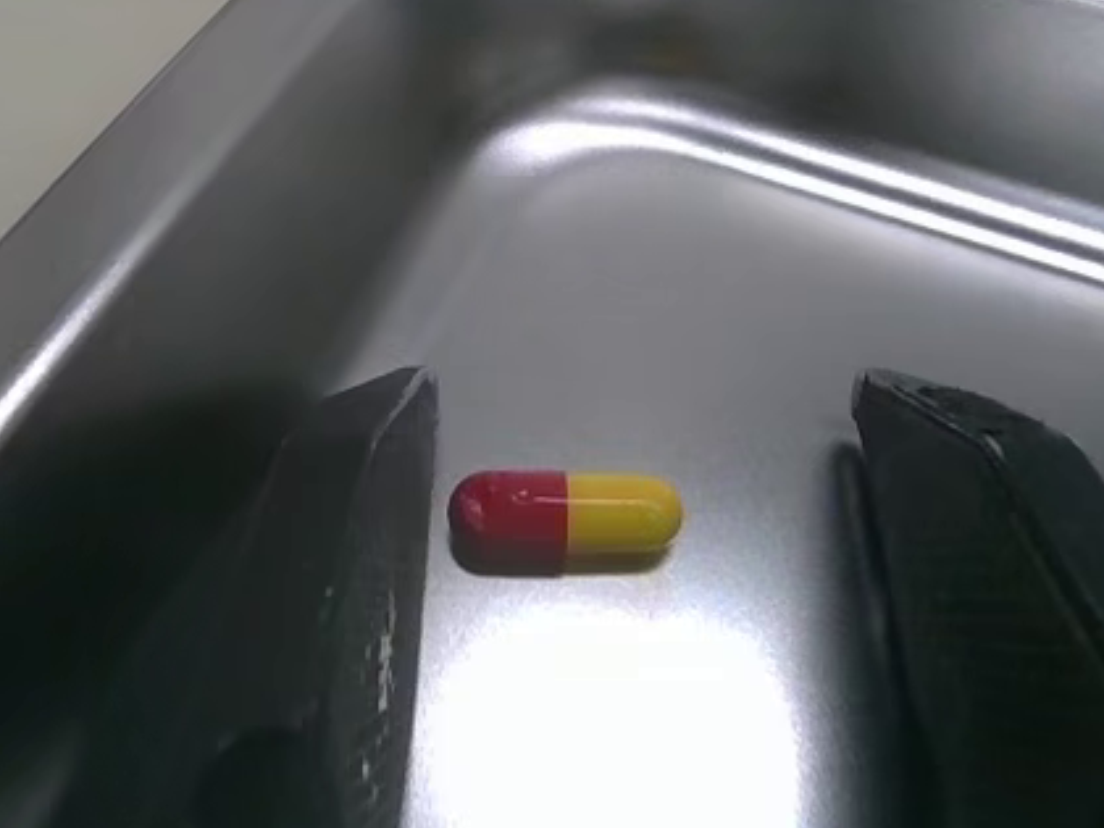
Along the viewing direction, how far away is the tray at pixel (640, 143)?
5.0 in.
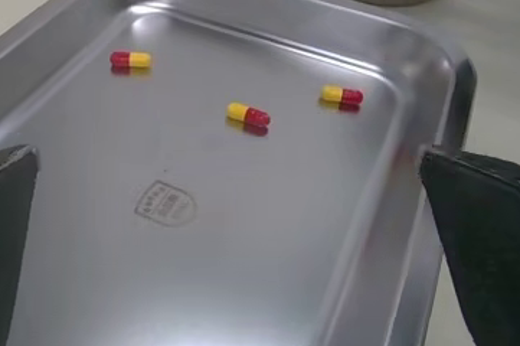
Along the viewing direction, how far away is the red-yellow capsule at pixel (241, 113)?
10.4 in.
